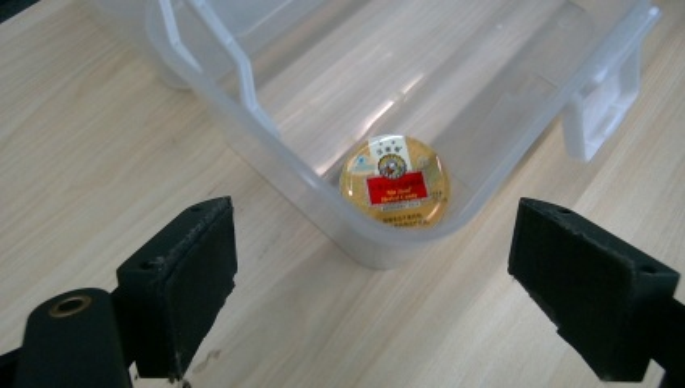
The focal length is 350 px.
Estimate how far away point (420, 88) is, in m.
0.280
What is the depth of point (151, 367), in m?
0.067
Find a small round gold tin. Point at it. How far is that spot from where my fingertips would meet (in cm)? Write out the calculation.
Where the fingertips would meet: at (372, 217), depth ~ 11.4 cm
Small round gold tin: at (395, 180), depth ~ 22.2 cm
Forward = object depth - fingertip depth = 22.2 - 11.4 = 10.8 cm
Right of the fingertips ~ 2.3 cm
Down from the fingertips ~ -1.6 cm
Total distance = sqrt(forward**2 + right**2 + down**2) = sqrt(10.8**2 + 2.3**2 + (-1.6)**2) = 11.2 cm
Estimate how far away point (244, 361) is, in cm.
20.7
